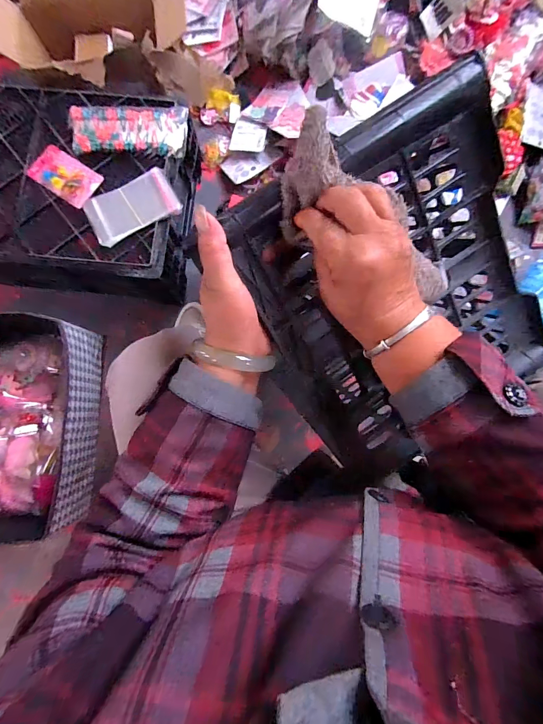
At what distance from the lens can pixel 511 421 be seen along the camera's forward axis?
9.84 inches

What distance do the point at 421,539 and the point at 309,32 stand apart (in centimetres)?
106.5

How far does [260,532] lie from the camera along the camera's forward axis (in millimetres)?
255

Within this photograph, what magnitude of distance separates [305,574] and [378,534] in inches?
2.22

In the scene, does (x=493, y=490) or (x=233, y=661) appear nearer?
(x=233, y=661)

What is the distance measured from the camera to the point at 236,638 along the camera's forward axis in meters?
0.19

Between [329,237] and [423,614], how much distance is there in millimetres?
241

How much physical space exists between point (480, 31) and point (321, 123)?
994 mm

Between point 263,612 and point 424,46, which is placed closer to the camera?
point 263,612

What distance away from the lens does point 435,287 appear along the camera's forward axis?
334 mm

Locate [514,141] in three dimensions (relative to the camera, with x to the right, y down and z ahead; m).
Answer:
(0.559, -0.507, 0.802)

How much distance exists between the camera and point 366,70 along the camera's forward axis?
84.8 centimetres

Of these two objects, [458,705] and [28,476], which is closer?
[458,705]

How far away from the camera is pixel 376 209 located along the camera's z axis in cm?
24.7

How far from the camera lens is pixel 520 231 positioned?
886 millimetres

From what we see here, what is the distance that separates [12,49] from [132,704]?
1.07 m

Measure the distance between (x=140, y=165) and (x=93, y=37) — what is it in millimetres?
394

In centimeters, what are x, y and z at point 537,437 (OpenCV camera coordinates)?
(18.4, 5.2, 24.3)

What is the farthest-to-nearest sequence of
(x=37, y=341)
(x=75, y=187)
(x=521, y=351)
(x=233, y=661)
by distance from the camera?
1. (x=37, y=341)
2. (x=75, y=187)
3. (x=521, y=351)
4. (x=233, y=661)

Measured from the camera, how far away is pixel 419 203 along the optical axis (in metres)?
0.32

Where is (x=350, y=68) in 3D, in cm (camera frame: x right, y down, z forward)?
(19.3, -71.2, 84.8)

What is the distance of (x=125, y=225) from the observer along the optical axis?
2.227 feet

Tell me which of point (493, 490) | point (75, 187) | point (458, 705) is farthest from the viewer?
point (75, 187)
